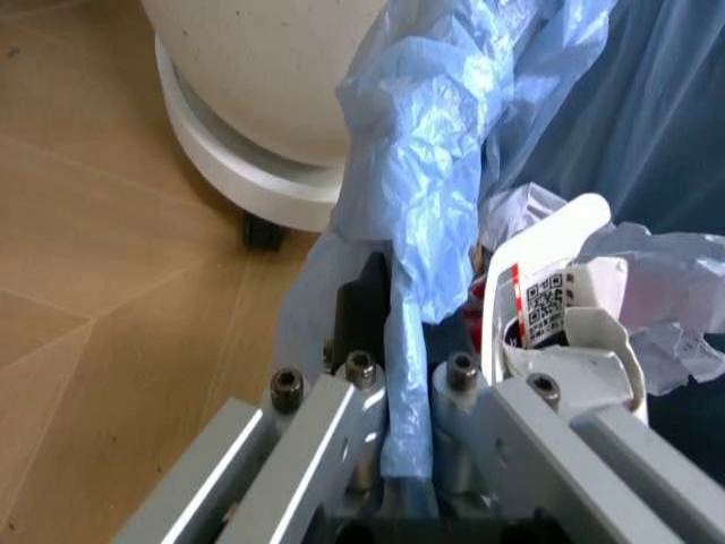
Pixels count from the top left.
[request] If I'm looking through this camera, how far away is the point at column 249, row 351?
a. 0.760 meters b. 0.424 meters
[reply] b. 0.424 meters
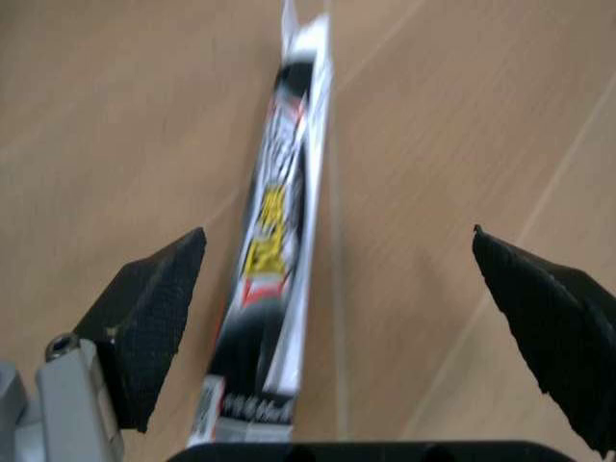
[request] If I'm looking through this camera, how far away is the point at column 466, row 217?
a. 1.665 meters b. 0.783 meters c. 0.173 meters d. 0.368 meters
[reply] c. 0.173 meters
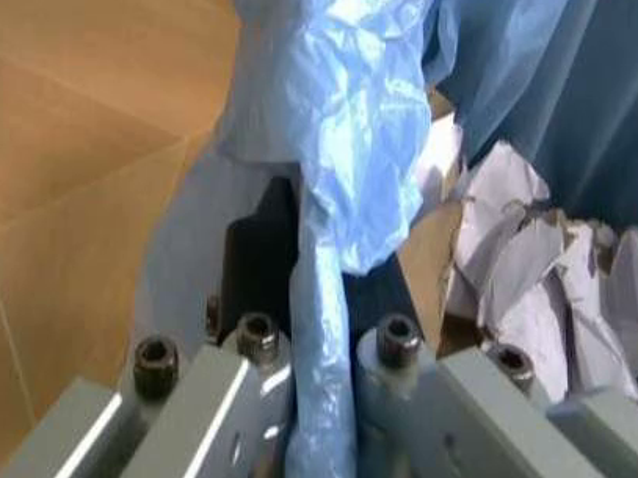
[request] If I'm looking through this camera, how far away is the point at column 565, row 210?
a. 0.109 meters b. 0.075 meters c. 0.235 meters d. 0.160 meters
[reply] c. 0.235 meters
